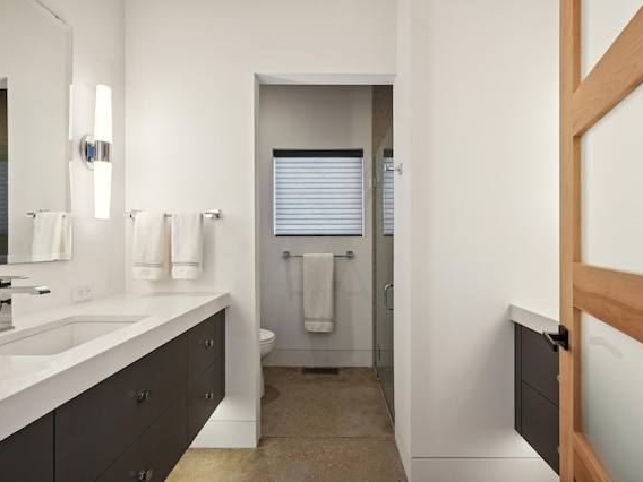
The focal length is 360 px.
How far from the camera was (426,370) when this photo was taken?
1.78 metres

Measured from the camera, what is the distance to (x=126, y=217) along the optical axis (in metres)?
2.10

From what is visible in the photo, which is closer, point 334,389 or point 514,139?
point 514,139

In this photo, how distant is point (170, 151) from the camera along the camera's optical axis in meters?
2.10

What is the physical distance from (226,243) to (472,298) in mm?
1354

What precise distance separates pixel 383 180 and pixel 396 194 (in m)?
0.60

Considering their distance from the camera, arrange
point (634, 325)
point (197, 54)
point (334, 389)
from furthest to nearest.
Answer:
point (334, 389), point (197, 54), point (634, 325)

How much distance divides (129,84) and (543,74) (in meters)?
2.22

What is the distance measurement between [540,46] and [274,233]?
2.33m

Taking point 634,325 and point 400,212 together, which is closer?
point 634,325

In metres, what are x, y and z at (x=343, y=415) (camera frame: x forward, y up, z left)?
(2.40, -1.16, -0.15)

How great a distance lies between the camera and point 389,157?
2.42 m

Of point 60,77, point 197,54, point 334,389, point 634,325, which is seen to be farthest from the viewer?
point 334,389

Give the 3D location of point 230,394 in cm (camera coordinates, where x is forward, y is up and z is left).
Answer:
(207, -88, 52)

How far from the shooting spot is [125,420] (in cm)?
103

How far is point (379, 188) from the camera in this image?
2872mm

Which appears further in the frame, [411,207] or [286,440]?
[286,440]

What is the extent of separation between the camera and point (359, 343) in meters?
3.29

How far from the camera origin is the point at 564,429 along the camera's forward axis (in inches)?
37.1

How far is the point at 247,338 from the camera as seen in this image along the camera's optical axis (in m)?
2.09

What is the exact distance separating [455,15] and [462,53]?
190mm

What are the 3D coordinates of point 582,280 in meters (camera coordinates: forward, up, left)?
(0.85, -0.09, -0.61)

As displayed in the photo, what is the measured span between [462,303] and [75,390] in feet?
5.16
